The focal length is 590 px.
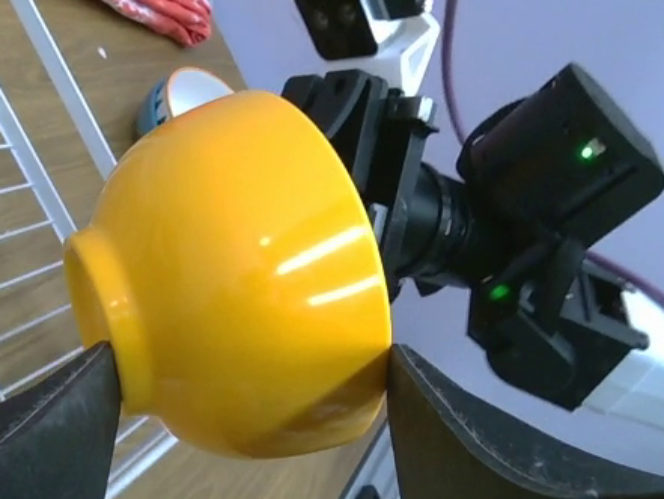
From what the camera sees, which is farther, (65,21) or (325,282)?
(65,21)

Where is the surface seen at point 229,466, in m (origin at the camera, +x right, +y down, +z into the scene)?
(-0.084, 0.179, 0.471)

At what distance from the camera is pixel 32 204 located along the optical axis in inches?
15.79

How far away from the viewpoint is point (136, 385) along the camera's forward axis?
0.14 metres

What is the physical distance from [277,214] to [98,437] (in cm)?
6.2

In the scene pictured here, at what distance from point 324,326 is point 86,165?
1.270 feet

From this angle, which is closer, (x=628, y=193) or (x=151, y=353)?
(x=151, y=353)

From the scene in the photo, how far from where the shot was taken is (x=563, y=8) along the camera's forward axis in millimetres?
632

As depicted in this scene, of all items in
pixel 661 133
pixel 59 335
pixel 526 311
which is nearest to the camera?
pixel 526 311

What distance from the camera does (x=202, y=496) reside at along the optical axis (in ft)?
1.42

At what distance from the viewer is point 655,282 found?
66.9 centimetres

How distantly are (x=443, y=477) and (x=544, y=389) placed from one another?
24.2 cm

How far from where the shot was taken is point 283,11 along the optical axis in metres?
0.73

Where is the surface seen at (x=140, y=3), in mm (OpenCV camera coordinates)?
(-181, -231, 554)

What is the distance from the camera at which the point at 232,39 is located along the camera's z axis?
765 mm

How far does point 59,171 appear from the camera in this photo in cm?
43.3

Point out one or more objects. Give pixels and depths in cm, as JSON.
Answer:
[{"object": "orange bowl", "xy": [238, 308], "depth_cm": 12.8}]

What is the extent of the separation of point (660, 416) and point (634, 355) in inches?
2.00
